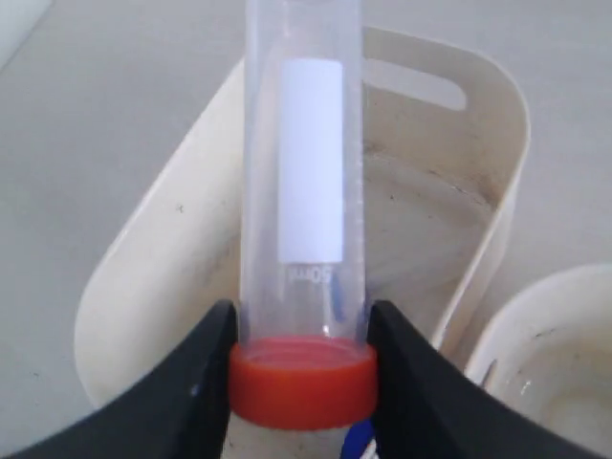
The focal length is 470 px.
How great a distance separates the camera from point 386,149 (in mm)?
371

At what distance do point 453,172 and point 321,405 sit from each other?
281 mm

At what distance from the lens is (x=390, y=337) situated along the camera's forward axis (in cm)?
9.7

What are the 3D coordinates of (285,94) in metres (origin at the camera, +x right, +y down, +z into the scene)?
(-0.005, -0.028, 0.113)

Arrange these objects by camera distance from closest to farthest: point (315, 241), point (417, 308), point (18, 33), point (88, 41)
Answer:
point (315, 241)
point (417, 308)
point (88, 41)
point (18, 33)

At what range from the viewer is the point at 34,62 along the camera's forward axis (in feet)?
2.112

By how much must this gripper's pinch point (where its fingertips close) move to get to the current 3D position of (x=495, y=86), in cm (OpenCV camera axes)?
(9.2, -9.1, 10.7)

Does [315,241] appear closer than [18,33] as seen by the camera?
Yes

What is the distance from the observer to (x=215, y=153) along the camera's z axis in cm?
29.7

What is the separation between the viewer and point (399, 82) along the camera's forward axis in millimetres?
287

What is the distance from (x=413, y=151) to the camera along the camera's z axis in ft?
1.148

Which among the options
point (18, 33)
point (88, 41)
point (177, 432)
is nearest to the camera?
point (177, 432)

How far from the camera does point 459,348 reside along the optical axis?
0.306 meters

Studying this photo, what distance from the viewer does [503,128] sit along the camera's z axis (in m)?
0.242

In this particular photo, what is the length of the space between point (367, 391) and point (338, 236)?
3.6 centimetres

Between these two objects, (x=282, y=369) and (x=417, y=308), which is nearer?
(x=282, y=369)

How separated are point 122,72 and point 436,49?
432mm

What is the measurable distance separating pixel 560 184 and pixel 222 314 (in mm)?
300

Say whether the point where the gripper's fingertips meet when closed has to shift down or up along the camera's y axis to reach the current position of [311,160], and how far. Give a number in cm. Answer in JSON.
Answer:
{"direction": "up", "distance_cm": 4.4}

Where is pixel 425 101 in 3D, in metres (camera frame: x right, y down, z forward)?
(0.073, -0.065, 0.286)

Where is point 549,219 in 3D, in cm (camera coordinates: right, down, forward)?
(16.6, 0.7, 32.2)

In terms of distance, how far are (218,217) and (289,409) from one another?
0.787 ft

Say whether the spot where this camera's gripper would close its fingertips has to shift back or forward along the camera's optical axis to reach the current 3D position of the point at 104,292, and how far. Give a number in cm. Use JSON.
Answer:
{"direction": "forward", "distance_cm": 14.8}

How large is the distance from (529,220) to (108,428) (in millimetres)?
320

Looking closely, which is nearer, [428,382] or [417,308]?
[428,382]

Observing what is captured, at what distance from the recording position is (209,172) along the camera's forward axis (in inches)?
11.80

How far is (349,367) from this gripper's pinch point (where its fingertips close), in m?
0.029
